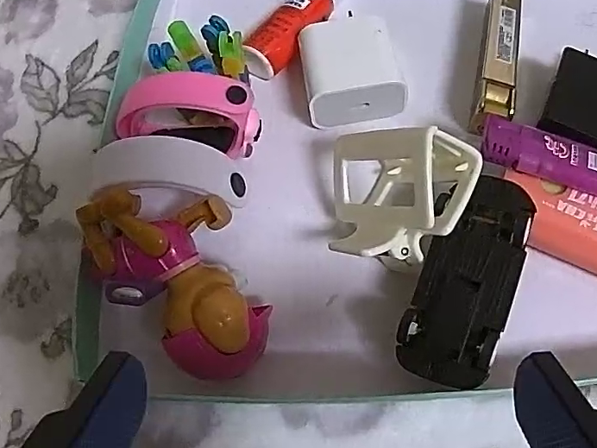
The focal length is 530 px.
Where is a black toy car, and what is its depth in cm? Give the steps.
Location: (461, 287)
Endpoints: (433, 382), (502, 178)
Size in the image = sqrt((502 - 433)^2 + (382 - 178)^2) = 215 px
Actual size: about 7.4 cm
Distance = focal length * actual size / size in the image = 530 * 7.4 / 215 = 18.2 cm
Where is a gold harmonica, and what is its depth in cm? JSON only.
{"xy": [502, 54], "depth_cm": 21.9}
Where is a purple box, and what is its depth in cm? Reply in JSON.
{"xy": [575, 162], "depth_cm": 18.1}
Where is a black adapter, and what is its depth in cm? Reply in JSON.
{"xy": [592, 97], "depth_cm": 19.8}
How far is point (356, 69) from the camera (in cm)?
21.4
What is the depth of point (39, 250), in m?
0.224
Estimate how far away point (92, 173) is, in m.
0.185
